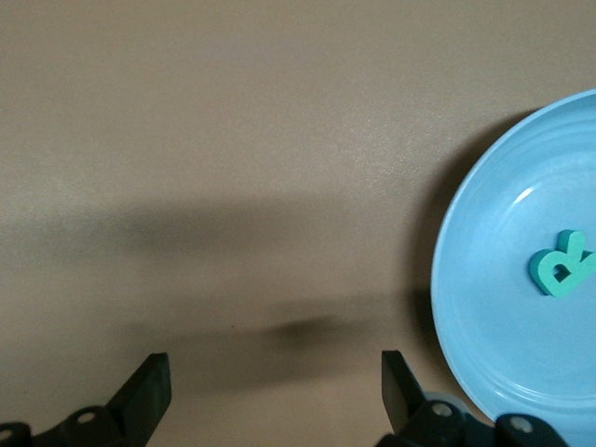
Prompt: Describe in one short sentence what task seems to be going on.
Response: A gripper seems to be working near a plate with a small letter-shaped piece on it, perhaps to pick the piece up or place it.

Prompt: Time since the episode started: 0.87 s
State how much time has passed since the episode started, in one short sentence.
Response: 0.87 s have passed since the episode started.

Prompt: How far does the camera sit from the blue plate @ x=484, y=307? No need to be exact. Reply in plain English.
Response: The estimated depth of the blue plate @ x=484, y=307 from the camera is 20 cm.

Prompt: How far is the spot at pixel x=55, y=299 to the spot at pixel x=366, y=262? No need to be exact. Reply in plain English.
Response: Between the spot at pixel x=55, y=299 and the spot at pixel x=366, y=262, the distance is 18 cm.

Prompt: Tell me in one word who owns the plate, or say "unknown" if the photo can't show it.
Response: Unknown

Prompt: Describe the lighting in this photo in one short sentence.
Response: The lighting is rather dim, with soft shadows on the tan surface.

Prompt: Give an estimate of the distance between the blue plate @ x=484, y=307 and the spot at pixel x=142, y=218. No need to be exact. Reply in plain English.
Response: The blue plate @ x=484, y=307 and the spot at pixel x=142, y=218 sit about 20 cm from each other.

